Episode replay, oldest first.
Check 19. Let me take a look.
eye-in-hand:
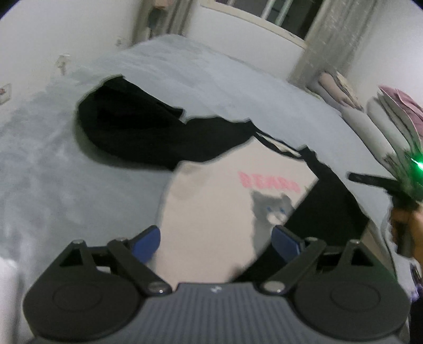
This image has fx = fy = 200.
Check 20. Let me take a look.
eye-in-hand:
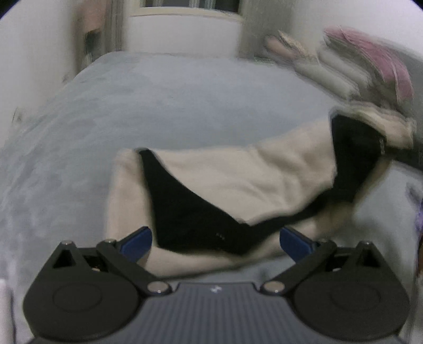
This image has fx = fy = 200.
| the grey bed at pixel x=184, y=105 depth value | 0.429 m. |
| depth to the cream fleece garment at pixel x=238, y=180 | 0.236 m. |
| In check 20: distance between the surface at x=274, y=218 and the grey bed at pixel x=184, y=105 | 0.341 m. |
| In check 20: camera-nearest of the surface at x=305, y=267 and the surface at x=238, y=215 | The surface at x=305, y=267. |
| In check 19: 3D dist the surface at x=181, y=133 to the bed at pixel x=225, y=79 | 0.482 m. |
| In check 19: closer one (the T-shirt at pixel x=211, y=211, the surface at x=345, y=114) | The T-shirt at pixel x=211, y=211. |
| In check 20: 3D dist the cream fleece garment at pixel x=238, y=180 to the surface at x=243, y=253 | 0.091 m. |
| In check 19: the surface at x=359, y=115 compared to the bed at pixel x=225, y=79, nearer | The bed at pixel x=225, y=79. |
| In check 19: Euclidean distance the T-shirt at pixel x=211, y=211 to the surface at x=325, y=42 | 2.718 m. |
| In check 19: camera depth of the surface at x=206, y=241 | 0.183 m. |
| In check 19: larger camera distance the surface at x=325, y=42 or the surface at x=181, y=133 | The surface at x=325, y=42. |
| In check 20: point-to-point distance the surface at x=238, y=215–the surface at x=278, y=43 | 2.451 m. |
